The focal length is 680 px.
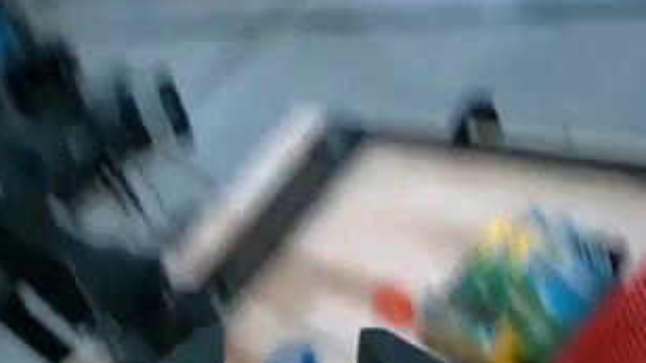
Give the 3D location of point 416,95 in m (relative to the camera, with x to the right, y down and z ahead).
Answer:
(0.326, -0.307, 2.582)

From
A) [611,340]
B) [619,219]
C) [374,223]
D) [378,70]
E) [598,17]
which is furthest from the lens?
[378,70]

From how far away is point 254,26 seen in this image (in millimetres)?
3739

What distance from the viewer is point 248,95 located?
3.221 m

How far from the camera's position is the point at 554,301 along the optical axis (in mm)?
581

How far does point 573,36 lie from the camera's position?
95.67 inches

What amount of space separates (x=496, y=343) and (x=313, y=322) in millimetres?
270

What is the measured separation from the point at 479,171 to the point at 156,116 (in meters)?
0.417

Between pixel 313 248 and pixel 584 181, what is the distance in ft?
1.000

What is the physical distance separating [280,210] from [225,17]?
3325 millimetres

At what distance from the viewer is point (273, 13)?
374.6 cm

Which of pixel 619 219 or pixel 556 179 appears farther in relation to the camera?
pixel 556 179

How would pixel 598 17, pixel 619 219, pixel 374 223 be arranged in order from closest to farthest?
pixel 619 219 → pixel 374 223 → pixel 598 17

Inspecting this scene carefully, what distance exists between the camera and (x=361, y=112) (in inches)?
105.38

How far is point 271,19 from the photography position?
3699mm

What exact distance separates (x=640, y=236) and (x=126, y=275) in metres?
0.502

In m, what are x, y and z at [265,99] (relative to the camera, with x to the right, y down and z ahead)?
(-0.269, -0.365, 3.105)

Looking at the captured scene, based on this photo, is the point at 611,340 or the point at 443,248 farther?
the point at 443,248

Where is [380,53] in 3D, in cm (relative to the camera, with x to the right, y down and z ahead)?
(22.3, -52.1, 291.9)

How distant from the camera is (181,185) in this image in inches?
109.99

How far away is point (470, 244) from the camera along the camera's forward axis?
729 millimetres

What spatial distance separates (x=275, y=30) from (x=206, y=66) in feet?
1.411

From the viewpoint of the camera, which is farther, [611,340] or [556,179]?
[556,179]
